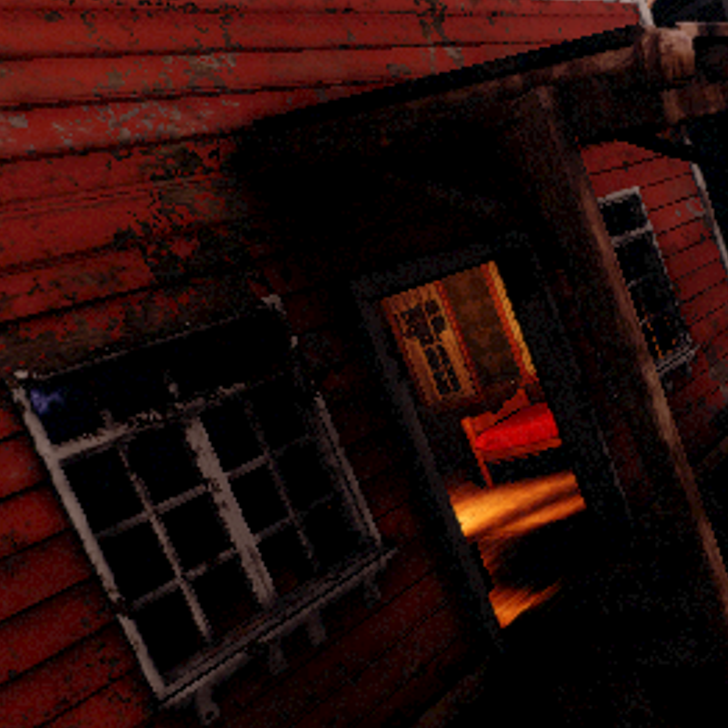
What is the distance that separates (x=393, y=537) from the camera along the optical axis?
16.1 ft

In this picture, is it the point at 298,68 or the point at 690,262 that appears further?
the point at 690,262

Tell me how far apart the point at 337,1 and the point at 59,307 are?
8.87 ft

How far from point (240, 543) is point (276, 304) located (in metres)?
1.23

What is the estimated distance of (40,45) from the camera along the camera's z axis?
4.33 meters

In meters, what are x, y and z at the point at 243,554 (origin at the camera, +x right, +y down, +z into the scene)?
(-0.54, 0.92, 4.38)

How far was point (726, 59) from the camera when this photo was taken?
397cm

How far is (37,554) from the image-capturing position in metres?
3.79

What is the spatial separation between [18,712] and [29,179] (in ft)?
7.13

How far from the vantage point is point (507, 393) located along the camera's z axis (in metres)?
10.6

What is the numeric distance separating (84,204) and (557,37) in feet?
14.5

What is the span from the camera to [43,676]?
368cm

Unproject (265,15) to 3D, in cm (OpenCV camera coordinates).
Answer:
(-48, -189, 523)

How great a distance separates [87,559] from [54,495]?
0.29 meters

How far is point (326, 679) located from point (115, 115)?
2.86m

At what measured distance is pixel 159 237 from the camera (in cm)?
448

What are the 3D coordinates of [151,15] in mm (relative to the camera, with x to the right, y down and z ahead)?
(-975, -1681, 4757)

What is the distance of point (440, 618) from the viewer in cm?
500

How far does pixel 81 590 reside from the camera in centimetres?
386
